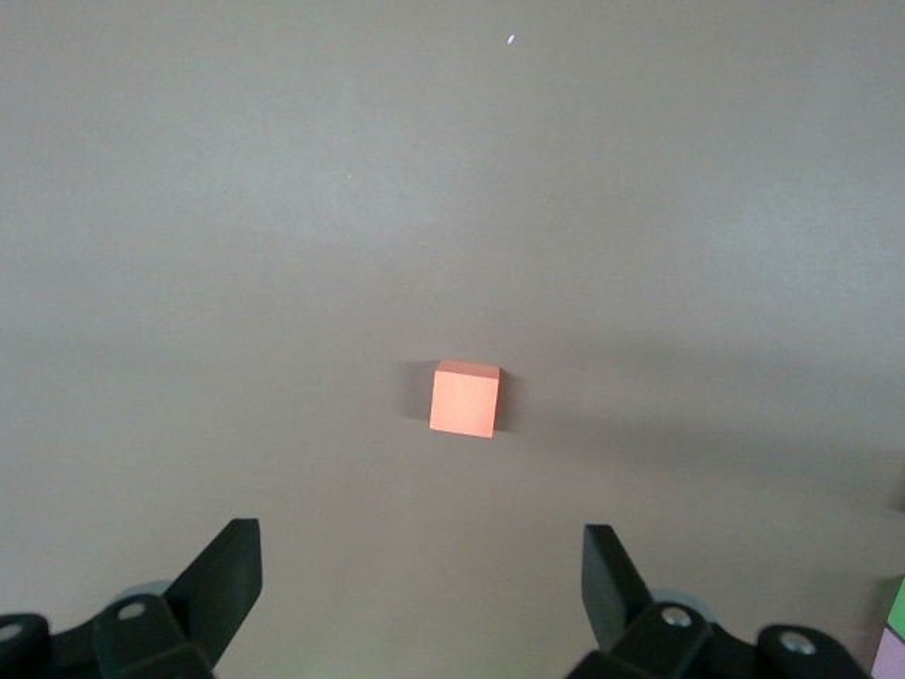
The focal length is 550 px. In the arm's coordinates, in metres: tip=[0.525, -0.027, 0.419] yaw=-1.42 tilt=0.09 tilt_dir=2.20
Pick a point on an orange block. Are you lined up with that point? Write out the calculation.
Orange block: pixel (467, 388)
Going straight down, the gripper lands at: (478, 353)
Error right in the image ≈ -0.009 m
Error up in the image ≈ -0.026 m
Image right, in the arm's axes = (cos(yaw), sin(yaw)) = (cos(-1.42), sin(-1.42)) = (0.150, -0.989)
Image up, in the arm's axes = (-sin(yaw), cos(yaw)) = (0.989, 0.150)
Move = error right × image right + error up × image up = -0.009 × (0.150, -0.989) + (-0.026) × (0.989, 0.150) = (-0.027, 0.005) m
New position = tip + move = (0.525, -0.027) + (-0.027, 0.005) = (0.498, -0.022) m
Length of the move = √((-0.027)² + 0.005²) = 0.027 m
Lined up (within 0.02 m)? 0.027 ≥ 0.02, so no
